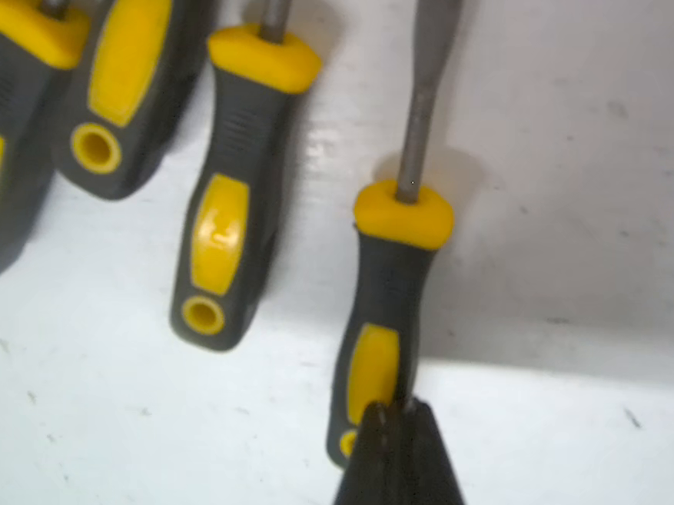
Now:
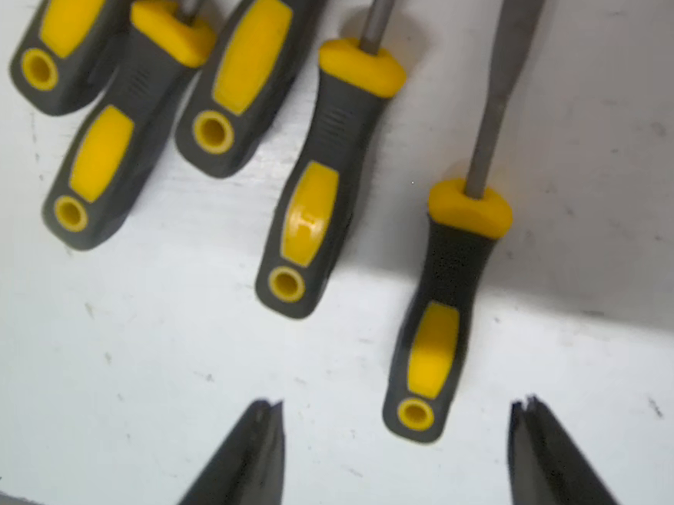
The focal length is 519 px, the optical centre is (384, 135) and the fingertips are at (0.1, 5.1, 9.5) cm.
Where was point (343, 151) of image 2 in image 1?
[251, 159]
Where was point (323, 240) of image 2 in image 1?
[240, 263]
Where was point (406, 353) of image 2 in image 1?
[344, 380]
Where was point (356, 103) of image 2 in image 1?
[260, 102]
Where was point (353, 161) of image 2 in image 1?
[265, 169]
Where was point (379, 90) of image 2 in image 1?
[285, 85]
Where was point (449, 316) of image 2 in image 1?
[386, 338]
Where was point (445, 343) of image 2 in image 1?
[385, 367]
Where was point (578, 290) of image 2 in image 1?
[539, 296]
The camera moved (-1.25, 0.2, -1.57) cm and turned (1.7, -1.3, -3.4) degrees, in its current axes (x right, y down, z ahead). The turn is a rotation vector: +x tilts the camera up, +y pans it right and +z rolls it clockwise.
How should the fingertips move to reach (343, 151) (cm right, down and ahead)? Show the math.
Same point in image 1: (251, 159)
Lens distortion: small
Without the rotation = (251, 159) rotated by (-1.7, 1.3, 3.4) degrees = (262, 167)
Shift in x = 262 − 343 = -81 px
Pixels from centre = 262 − 384 = -122 px
Depth = (focal length × move right − pixels from centre × move ahead) ÷ shift = (519 × (-1.25) − (-122) × (-1.57)) ÷ (-81) = (-648.75 − 191.54) ÷ (-81) = -840.29 ÷ (-81) = 10.4 cm
Right of the camera = (x − centre x) × depth ÷ focal length = (343 − 384) × 10.4 ÷ 519 = -0.8 cm
Down from the camera = (y − centre y) × depth ÷ focal length = (151 − 135) × 10.4 ÷ 519 = 0.3 cm
Offset = (right, down, depth) − fingertips = (-0.8, 0.3, 10.4) − (0.1, 5.1, 9.5) = (-0.9, -4.8, 0.9) cm
Between the fingers? no
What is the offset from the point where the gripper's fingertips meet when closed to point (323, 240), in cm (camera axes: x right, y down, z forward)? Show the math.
Same point in image 1: (240, 263)
Lens distortion: small
Without the rotation = (240, 263) rotated by (-1.7, 1.3, 3.4) degrees = (244, 270)
Shift in x = 244 − 323 = -79 px
Pixels from centre = 244 − 384 = -140 px
Depth = (focal length × move right − pixels from centre × move ahead) ÷ shift = (519 × (-1.25) − (-140) × (-1.57)) ÷ (-79) = (-648.75 − 219.8) ÷ (-79) = -868.55 ÷ (-79) = 11.0 cm
Right of the camera = (x − centre x) × depth ÷ focal length = (323 − 384) × 11.0 ÷ 519 = -1.3 cm
Down from the camera = (y − centre y) × depth ÷ focal length = (240 − 135) × 11.0 ÷ 519 = 2.2 cm
Offset = (right, down, depth) − fingertips = (-1.3, 2.2, 11.0) − (0.1, 5.1, 9.5) = (-1.4, -2.9, 1.5) cm
Between the fingers? no
